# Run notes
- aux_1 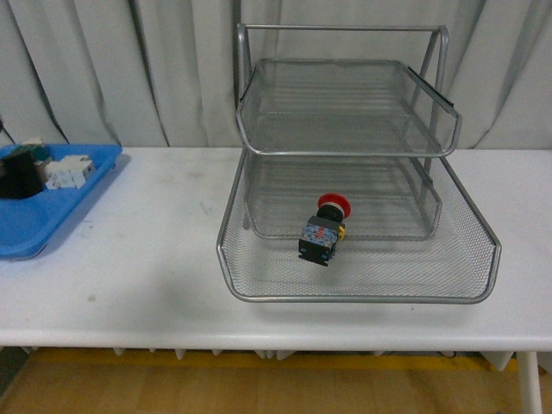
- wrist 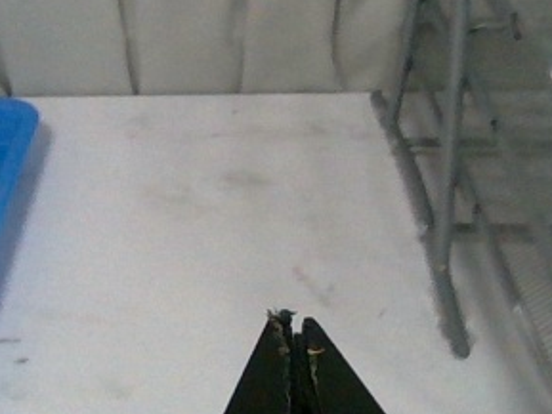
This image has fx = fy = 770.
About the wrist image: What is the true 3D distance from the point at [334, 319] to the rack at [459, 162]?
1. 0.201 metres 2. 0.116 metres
2. 0.116 metres
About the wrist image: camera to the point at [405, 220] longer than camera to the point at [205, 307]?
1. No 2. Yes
2. Yes
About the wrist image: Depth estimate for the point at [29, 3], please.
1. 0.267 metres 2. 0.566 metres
2. 0.566 metres
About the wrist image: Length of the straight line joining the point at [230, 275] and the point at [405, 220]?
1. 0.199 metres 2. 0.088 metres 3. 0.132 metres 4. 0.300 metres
3. 0.132 metres
